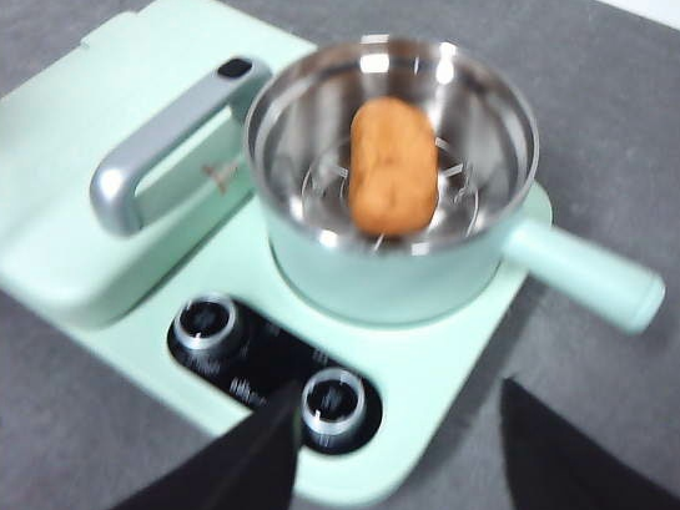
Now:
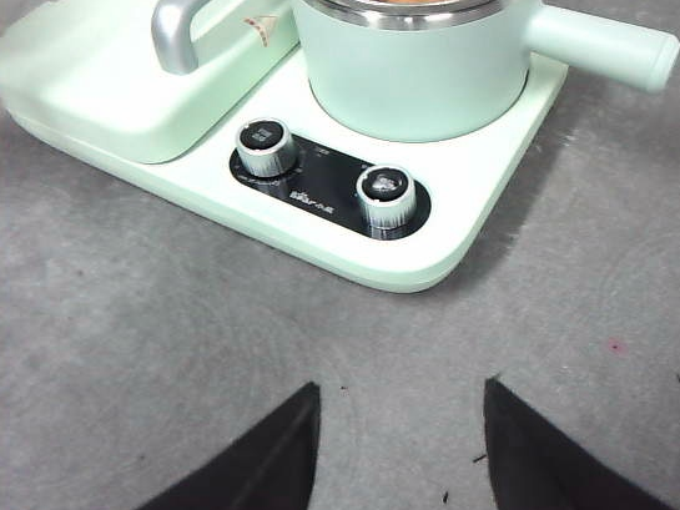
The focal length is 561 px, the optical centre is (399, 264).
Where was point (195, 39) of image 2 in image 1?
[141, 192]
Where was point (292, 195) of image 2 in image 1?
[233, 384]
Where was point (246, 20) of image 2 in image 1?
[204, 168]
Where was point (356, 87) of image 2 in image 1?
[314, 275]
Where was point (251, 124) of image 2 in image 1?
[193, 304]
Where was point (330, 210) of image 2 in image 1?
hidden
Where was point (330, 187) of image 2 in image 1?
[275, 376]
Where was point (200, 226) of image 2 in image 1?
hidden
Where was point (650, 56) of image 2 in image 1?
[633, 299]
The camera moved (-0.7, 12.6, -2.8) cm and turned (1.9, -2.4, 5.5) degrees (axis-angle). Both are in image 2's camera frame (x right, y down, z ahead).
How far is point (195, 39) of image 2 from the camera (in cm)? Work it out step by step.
In image 1: (141, 192)
Lens distortion: small
Without the rotation = (141, 192) rotated by (-1.9, 2.4, -5.5) degrees = (165, 235)
Disparity in y = 235 - 39 = 196 px
Pixels from centre = 235 - 264 = -29 px
Depth = (focal length · move down - pixels from centre · move ahead) / disparity = (561 · 12.6 - (-29) · (-2.8)) / 196 = (7068.6 - 81.2) / 196 = 6987.4 / 196 = 35.6 cm
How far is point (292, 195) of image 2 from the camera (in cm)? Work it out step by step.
In image 1: (233, 384)
Lens distortion: small
Without the rotation = (233, 384) rotated by (-1.9, 2.4, -5.5) degrees = (270, 416)
Disparity in y = 416 - 195 = 221 px
Pixels from centre = 416 - 264 = 152 px
Depth = (focal length · move down - pixels from centre · move ahead) / disparity = (561 · 12.6 - 152 · (-2.8)) / 221 = (7068.6 - (-425.6)) / 221 = 7494.2 / 221 = 33.9 cm
